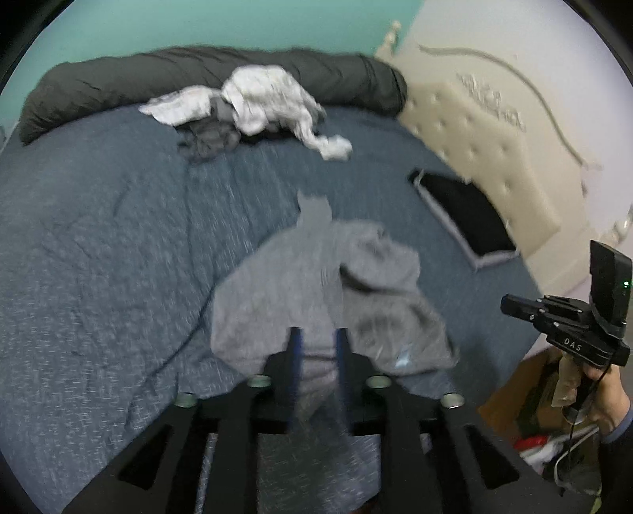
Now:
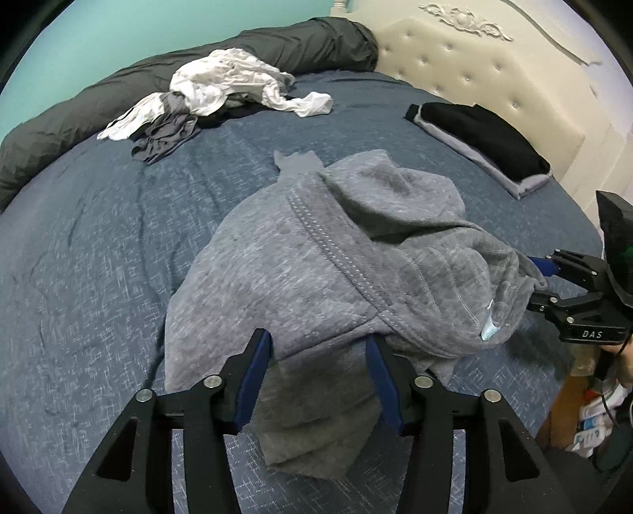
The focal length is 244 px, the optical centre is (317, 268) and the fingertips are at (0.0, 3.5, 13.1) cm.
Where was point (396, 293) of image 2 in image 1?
[355, 329]
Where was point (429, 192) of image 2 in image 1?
[397, 262]
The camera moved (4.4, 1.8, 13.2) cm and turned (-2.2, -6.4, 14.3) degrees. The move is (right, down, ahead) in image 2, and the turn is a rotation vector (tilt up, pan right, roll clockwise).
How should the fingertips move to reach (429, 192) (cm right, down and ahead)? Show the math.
In image 1: (397, 262)
Lens distortion: too large to triangulate
Estimated depth ≈ 21.2 cm
Right of the camera ≈ 10.9 cm
Down from the camera ≈ -7.5 cm
Offset = (right, down, depth) - fingertips = (10.9, -7.5, 21.2) - (0.0, 3.5, 13.1) = (10.9, -11.0, 8.1) cm
If I closed now, would that point be between the fingertips? no
